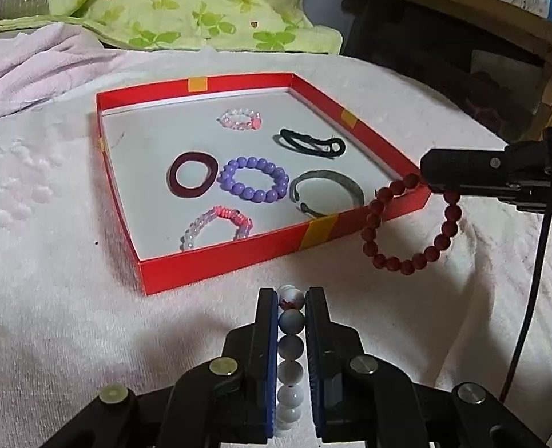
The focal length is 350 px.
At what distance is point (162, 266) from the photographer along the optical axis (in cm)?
19.3

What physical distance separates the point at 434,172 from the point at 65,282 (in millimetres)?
230

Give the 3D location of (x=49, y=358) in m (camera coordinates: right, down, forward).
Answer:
(-0.128, 0.078, 0.158)

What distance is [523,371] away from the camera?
0.649ft

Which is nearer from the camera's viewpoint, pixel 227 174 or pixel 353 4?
pixel 227 174

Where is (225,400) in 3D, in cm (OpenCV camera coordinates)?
(-1.1, 3.9, 7.0)

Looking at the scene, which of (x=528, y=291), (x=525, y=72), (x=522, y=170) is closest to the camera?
(x=522, y=170)

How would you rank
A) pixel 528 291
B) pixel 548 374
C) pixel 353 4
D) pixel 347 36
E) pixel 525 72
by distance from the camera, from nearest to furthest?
pixel 548 374 → pixel 528 291 → pixel 525 72 → pixel 353 4 → pixel 347 36

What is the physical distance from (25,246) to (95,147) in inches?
5.51

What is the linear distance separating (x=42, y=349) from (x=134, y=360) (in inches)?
2.28

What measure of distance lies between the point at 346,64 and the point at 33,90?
611 millimetres

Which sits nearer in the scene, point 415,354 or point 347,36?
point 415,354

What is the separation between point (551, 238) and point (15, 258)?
53.8 centimetres

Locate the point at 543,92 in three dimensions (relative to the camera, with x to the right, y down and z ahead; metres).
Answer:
(0.535, -0.257, 0.513)

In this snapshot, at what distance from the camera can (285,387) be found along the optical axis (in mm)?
116

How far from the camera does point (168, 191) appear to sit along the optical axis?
0.900 ft

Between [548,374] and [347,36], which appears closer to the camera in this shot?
[548,374]

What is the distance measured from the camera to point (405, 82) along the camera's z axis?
2.204ft

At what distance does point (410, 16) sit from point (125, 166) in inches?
46.05

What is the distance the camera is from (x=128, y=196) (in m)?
0.263

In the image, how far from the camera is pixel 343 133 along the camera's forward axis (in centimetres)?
39.6

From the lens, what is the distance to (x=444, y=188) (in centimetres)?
16.4

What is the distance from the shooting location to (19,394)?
136 mm
